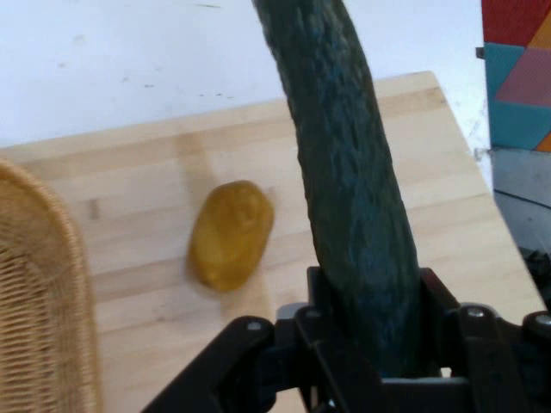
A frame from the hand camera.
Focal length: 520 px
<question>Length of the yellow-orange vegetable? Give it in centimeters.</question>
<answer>Best guess, 8.8 centimeters.</answer>
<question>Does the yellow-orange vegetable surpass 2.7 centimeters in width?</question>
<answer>Yep</answer>
